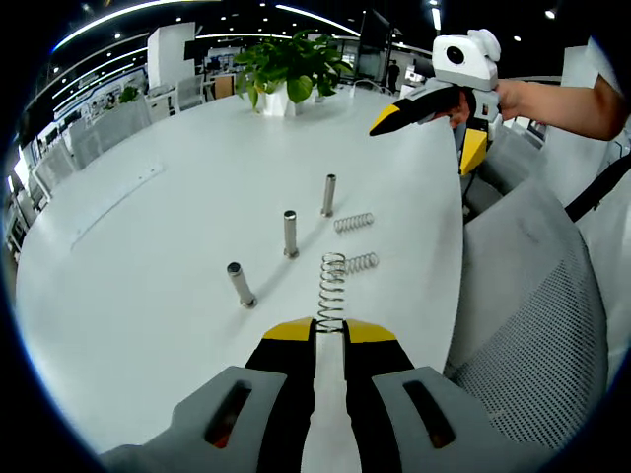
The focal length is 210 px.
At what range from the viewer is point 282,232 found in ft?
0.837

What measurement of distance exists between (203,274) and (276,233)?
0.103 m

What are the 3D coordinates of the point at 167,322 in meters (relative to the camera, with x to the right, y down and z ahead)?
(-0.159, 0.094, 0.152)

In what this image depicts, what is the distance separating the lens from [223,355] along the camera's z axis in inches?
5.73

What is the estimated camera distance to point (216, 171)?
0.342m

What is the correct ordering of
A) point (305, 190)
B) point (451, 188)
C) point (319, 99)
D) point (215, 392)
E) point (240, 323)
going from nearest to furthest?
point (215, 392) → point (240, 323) → point (305, 190) → point (451, 188) → point (319, 99)

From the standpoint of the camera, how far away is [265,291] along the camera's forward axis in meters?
0.198

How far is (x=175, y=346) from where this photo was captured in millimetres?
139

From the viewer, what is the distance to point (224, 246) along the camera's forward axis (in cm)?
23.0

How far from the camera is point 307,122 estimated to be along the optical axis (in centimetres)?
56.8

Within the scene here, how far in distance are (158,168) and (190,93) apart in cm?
290.9

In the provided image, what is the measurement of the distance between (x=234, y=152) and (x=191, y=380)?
16.51 inches

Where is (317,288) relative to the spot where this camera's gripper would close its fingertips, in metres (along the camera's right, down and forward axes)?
(-0.009, 0.000, 0.092)

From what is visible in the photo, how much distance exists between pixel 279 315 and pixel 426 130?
0.865 m

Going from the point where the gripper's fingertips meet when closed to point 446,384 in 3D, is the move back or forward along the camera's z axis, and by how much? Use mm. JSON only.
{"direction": "back", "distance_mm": 69}

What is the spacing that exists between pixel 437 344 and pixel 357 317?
92mm

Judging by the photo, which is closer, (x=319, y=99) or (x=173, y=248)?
(x=173, y=248)

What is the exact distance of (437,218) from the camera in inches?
12.14

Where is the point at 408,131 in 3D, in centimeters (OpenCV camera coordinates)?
(30.6, -35.6, 64.4)

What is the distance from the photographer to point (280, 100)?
550 millimetres

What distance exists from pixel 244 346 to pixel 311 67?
0.642m

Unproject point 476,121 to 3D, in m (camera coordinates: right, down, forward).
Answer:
(0.156, -0.111, 0.148)

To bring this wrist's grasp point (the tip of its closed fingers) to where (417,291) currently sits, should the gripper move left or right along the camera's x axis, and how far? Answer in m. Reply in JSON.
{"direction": "right", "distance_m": 0.103}

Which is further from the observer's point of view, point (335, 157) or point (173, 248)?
point (335, 157)

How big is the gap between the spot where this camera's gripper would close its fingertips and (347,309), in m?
0.082

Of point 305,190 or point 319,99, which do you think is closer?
point 305,190

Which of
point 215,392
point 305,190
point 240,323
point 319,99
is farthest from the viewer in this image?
point 319,99
